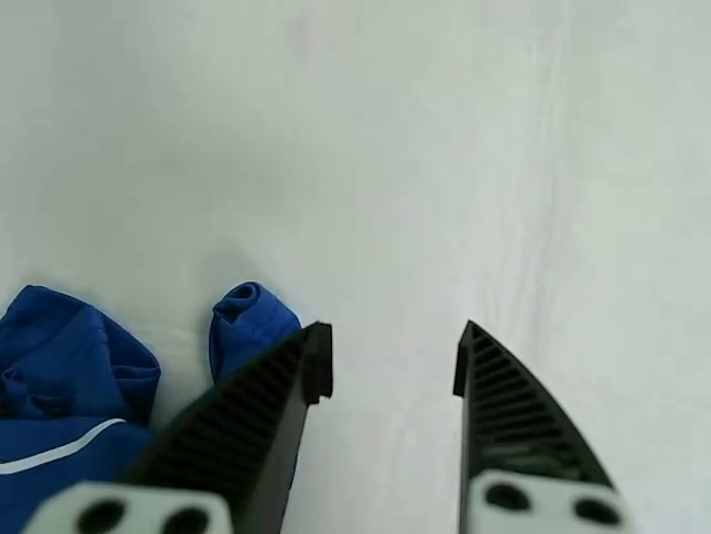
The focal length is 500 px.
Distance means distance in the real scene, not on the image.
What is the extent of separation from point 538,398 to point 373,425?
0.472 ft

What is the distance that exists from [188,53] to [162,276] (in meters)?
0.11

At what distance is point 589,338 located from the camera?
0.21 meters

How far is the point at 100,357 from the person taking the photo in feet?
0.74

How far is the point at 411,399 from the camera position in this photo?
228 mm

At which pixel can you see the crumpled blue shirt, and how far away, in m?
(67,355), 0.230 m

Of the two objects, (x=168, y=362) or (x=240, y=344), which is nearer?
(x=240, y=344)

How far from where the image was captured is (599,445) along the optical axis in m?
0.22

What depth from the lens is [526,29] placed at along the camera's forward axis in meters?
0.21

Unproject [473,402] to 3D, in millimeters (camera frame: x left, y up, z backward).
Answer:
(-23, -26, -99)

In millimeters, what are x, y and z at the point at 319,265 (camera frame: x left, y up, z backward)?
(17, 2, -232)

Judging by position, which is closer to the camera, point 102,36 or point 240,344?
point 240,344

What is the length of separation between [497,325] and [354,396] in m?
0.07

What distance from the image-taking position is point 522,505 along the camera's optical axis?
0.235 ft

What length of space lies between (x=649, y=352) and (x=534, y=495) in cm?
17.0

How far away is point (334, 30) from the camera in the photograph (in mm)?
227

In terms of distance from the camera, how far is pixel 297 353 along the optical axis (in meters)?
0.12
